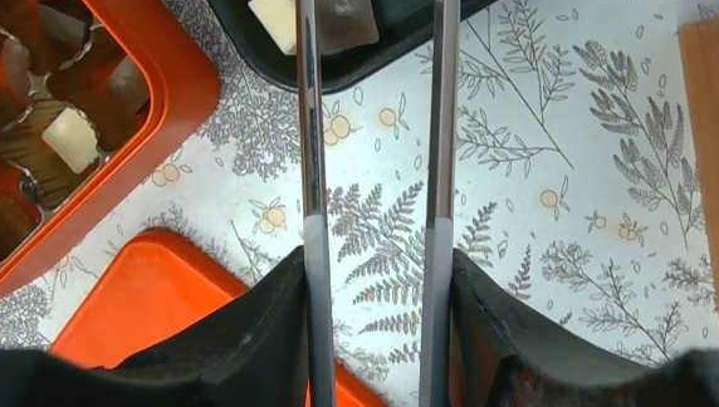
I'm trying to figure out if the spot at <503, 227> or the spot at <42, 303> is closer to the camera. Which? The spot at <503, 227>.
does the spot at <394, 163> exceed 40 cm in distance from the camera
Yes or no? No.
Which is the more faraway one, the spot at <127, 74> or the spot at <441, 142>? The spot at <127, 74>.
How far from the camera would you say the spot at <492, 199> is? ~26.7 cm.
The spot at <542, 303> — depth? ~27.8 cm.
